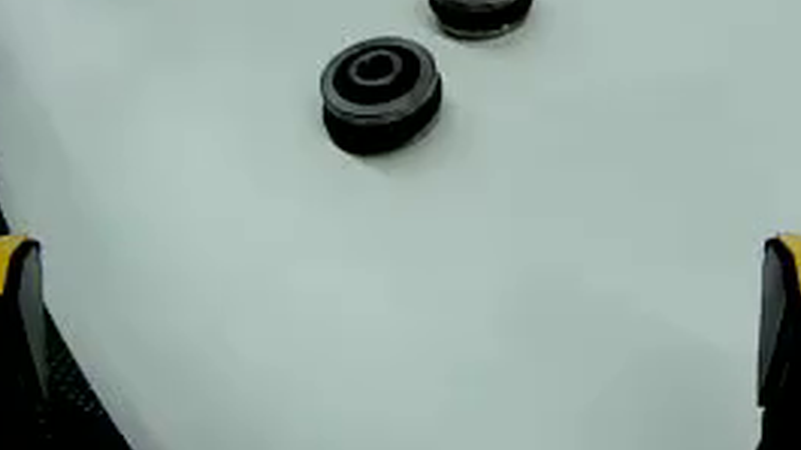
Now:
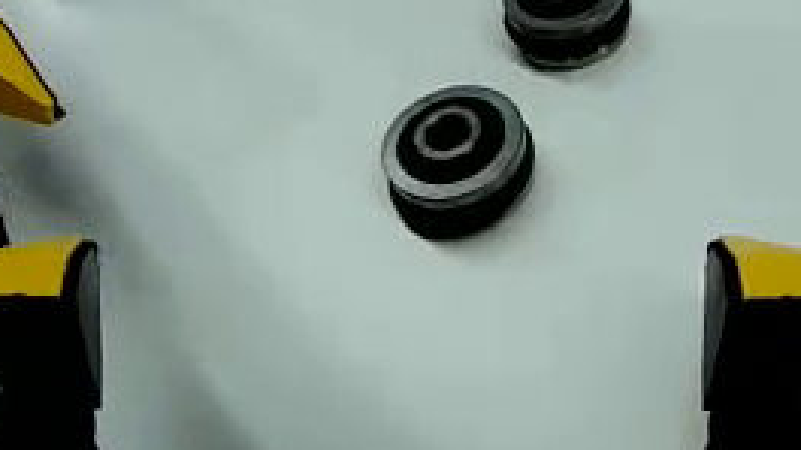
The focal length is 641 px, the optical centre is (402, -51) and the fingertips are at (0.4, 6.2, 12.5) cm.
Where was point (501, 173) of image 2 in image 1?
[414, 102]
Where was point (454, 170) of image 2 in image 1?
[377, 95]
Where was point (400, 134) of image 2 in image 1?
[338, 66]
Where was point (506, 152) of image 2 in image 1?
[419, 86]
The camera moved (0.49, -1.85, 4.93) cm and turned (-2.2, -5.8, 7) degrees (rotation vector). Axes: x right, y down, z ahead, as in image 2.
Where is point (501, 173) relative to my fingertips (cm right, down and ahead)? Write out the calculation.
Match in image 1: (414, 102)
Lens distortion: too large to triangulate
Depth by eye: about 15.8 cm
Right of the camera: about 2.6 cm
Down from the camera: about 5.8 cm
Offset = (right, down, depth) - fingertips = (2.6, 5.8, 15.8) - (0.4, 6.2, 12.5) = (2.2, -0.4, 3.3) cm
If I closed now, would that point be between the fingertips? no
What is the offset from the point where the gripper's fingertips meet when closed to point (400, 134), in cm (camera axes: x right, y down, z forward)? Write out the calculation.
Match in image 1: (338, 66)
Lens distortion: small
Corrected for the turn = (338, 66) rotated by (2.2, 5.8, -7) degrees = (416, 43)
Parallax in y = 43 - 134 = -91 px
Pixels from centre = 43 - (-51) = 94 px
Depth = (focal length * move down - pixels from centre * move ahead) / parallax = (641 * (-1.85) - 94 * 4.93) / (-91) = (-1185.85 - 463.42) / (-91) = -1649.27 / (-91) = 18.1 cm
Right of the camera: about 0.0 cm
Down from the camera: about 5.4 cm
Offset = (right, down, depth) - fingertips = (0.0, 5.4, 18.1) - (0.4, 6.2, 12.5) = (-0.4, -0.8, 5.6) cm
If I closed now, would that point be between the fingertips? no
